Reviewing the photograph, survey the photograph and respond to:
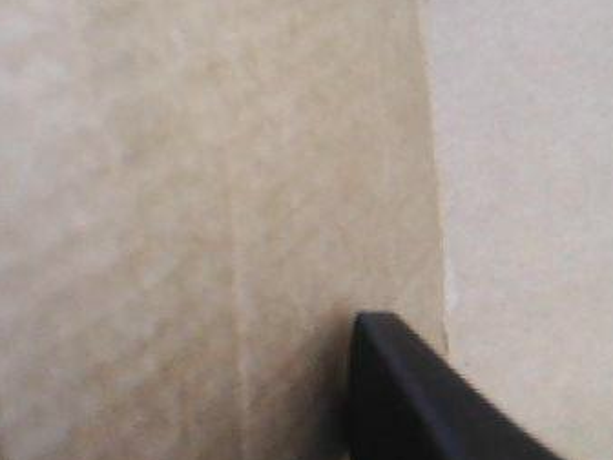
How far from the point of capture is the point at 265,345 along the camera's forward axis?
0.109 meters

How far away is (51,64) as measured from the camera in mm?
73

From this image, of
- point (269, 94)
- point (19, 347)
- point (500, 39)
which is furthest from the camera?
point (500, 39)

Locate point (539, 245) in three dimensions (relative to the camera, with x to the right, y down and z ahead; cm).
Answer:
(4.9, 0.3, 20.1)

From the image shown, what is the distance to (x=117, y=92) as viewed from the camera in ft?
0.265

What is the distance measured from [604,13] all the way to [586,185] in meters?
0.036

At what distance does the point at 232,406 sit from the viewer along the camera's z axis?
0.335 feet

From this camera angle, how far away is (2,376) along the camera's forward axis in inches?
2.80

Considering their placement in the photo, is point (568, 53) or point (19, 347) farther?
point (568, 53)

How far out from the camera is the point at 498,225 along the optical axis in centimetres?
19.7

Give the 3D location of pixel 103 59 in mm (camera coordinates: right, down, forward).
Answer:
(-18, -15, 79)

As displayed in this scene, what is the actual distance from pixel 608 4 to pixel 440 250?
0.195 ft

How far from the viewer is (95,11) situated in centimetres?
7.8

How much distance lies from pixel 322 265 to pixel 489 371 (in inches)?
3.75

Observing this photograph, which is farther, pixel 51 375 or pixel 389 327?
pixel 389 327

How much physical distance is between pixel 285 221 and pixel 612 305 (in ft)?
0.391

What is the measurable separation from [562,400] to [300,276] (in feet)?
0.384

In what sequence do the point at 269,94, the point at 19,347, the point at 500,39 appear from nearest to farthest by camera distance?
the point at 19,347 < the point at 269,94 < the point at 500,39

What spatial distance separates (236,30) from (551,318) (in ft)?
0.425

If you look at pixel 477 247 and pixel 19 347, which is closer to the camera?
pixel 19 347

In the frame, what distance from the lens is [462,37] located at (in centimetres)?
18.3

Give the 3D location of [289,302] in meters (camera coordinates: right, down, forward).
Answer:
(-0.002, 0.009, 0.115)

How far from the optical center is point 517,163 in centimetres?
19.4
